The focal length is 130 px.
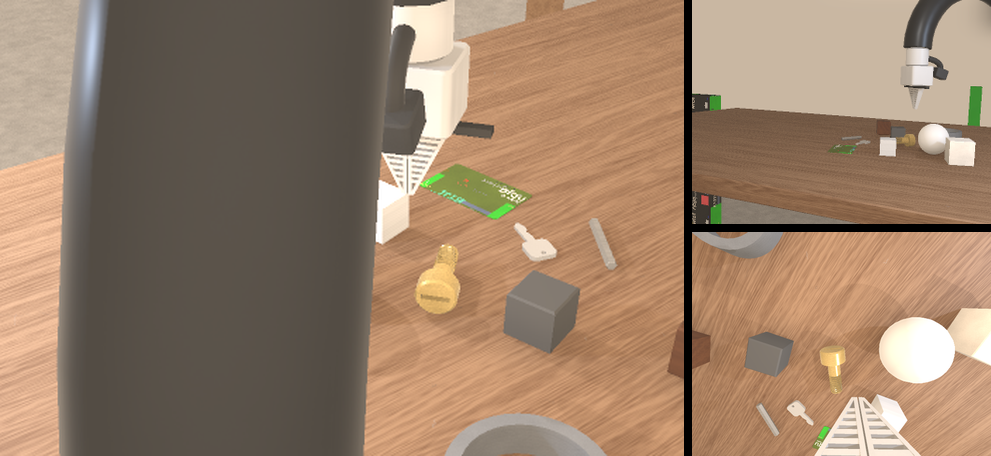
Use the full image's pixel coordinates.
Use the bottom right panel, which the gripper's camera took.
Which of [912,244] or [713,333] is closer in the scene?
[912,244]

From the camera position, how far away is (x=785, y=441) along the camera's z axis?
0.221 meters

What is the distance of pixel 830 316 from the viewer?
161mm

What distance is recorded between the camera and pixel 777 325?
16.5 centimetres

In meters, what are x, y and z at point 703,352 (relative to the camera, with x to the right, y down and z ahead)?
(-0.176, 0.011, 0.165)

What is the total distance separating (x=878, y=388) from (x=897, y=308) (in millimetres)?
111

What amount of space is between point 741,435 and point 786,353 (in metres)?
0.189

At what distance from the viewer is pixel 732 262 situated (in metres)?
0.146

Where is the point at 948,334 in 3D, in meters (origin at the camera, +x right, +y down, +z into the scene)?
(0.090, -0.008, 0.112)

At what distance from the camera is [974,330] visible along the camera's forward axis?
13.1 centimetres

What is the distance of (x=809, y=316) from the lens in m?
0.161

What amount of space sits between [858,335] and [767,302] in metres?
0.118

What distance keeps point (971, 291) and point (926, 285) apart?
5.1 cm

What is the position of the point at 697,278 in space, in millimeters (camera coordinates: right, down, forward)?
(-166, -76, 151)

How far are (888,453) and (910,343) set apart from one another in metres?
0.082

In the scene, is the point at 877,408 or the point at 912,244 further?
the point at 877,408

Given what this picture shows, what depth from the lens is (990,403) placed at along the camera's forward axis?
19.3 centimetres

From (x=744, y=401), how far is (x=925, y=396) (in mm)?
272

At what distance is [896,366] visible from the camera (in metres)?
0.119

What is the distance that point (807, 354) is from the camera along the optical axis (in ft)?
0.576
